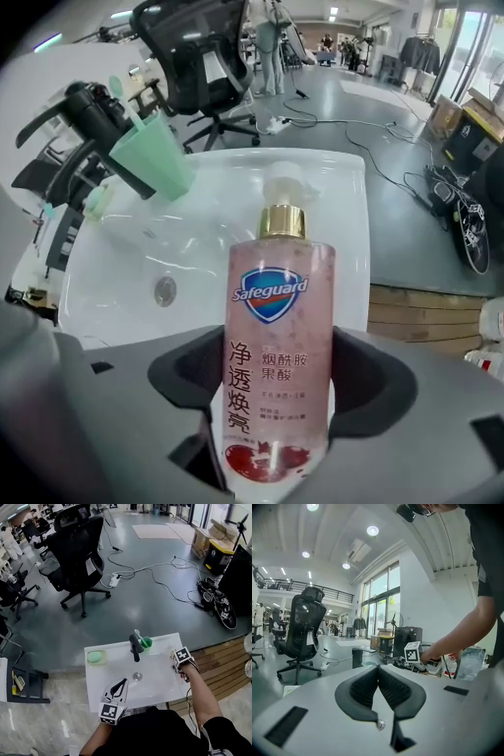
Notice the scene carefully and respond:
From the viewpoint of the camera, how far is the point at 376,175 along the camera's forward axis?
2.290 feet

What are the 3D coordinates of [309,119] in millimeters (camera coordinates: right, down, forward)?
(469, -1224, 1042)

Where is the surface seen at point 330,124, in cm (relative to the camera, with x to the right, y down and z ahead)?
(64.1, -114.1, 96.5)

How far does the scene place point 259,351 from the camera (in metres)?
0.07

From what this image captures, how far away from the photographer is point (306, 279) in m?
0.07

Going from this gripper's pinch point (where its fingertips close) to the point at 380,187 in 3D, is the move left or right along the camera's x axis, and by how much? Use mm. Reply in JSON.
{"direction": "right", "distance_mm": 748}

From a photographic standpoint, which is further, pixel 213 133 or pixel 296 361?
pixel 213 133

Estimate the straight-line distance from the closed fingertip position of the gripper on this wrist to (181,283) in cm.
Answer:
16.6

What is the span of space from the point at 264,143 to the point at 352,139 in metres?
0.70

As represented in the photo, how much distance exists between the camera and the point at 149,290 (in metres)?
0.23

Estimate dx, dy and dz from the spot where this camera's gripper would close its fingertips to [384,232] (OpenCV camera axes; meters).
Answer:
(0.655, -0.163, 0.475)

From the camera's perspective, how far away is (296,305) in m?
0.07

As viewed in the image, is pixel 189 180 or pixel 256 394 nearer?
pixel 256 394

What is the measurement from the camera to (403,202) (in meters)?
0.59

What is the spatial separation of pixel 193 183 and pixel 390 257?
0.82m

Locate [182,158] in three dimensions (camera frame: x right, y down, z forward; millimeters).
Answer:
(-92, -119, 171)

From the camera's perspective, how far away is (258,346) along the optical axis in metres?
0.07

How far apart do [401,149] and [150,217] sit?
167.7 cm

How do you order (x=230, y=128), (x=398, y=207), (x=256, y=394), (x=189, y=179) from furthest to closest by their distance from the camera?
(x=230, y=128)
(x=398, y=207)
(x=189, y=179)
(x=256, y=394)

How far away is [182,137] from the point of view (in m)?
1.38

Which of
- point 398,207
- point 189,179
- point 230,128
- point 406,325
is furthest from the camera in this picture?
point 230,128

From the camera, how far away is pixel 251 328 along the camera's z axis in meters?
0.07

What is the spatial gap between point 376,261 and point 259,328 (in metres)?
0.75

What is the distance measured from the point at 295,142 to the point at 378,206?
29.24 inches

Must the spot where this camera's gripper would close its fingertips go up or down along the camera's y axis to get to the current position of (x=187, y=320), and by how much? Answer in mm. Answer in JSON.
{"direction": "down", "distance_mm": 40}

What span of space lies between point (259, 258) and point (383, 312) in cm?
84.9

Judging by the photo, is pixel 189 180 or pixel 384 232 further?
pixel 384 232
